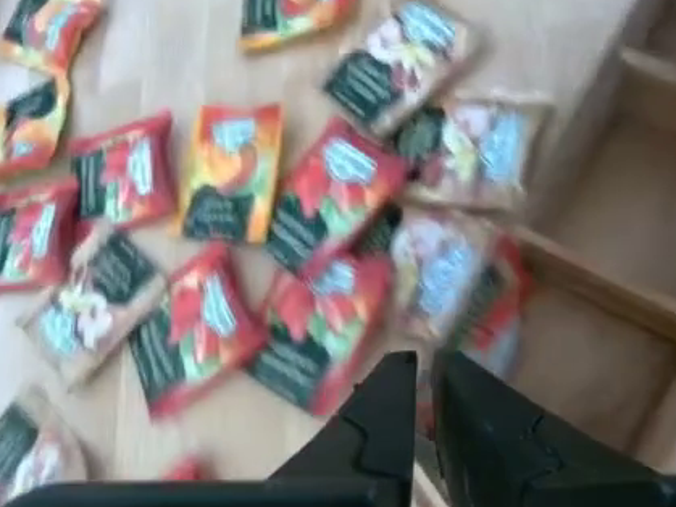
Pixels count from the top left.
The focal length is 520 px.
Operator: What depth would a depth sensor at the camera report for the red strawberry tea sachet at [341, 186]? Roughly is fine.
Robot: approx. 25 centimetres
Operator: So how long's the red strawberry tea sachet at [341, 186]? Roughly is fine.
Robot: approx. 7 centimetres
